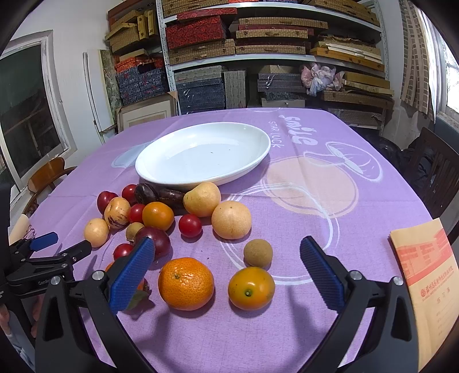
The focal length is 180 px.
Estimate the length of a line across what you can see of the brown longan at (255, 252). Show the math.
Physical span ~ 2.8 cm
Opposite edges: (243, 250), (273, 255)
Apparent span = sqrt((273 - 243)**2 + (255 - 250)**2) = 30 px
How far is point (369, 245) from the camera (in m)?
0.148
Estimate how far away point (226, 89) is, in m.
1.247
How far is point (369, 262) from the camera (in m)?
0.132
